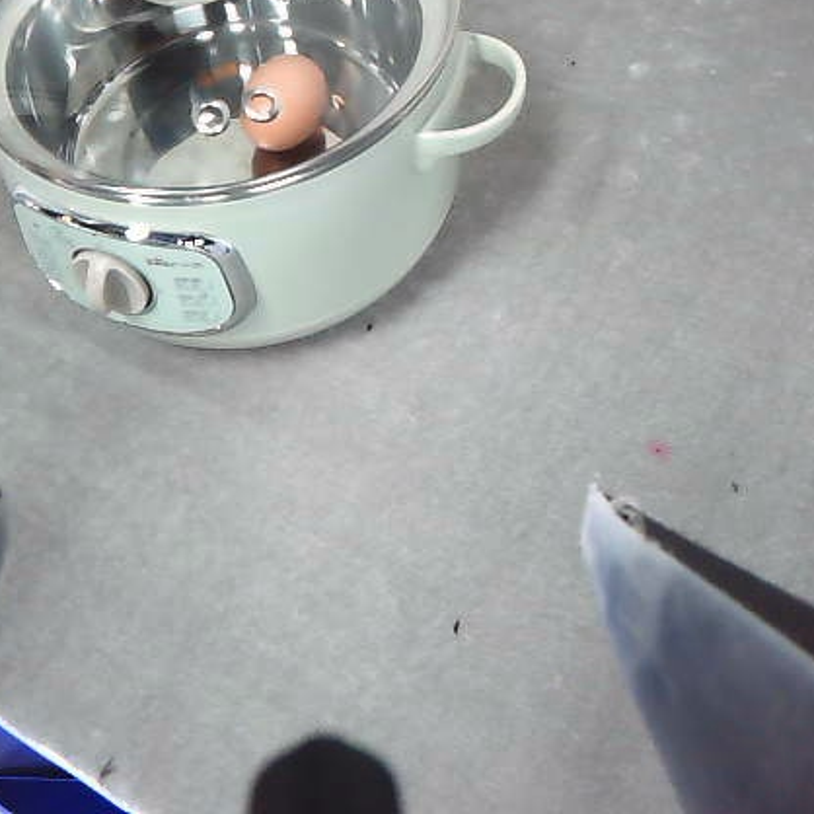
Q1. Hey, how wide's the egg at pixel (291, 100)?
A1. Roughly 48mm

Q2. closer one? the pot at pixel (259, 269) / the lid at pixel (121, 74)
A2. The pot

